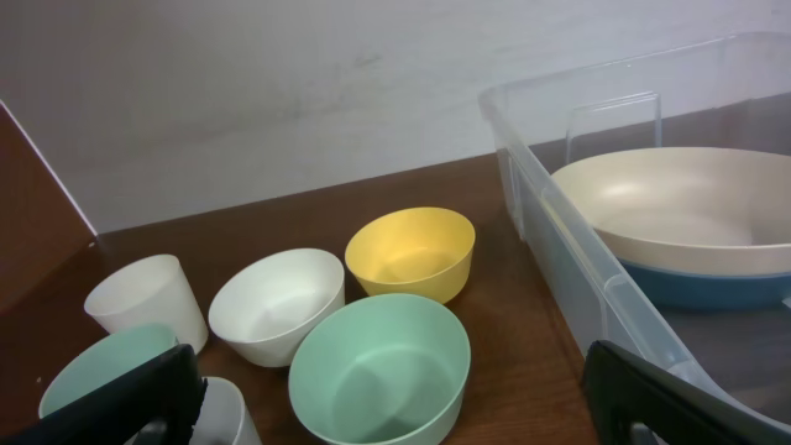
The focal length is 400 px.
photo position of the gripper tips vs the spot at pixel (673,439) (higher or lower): Higher
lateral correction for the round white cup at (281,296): Left
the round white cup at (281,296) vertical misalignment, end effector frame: Down by 16.5 cm
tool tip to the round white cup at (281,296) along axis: 25.0 cm
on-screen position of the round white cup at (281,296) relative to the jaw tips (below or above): Above
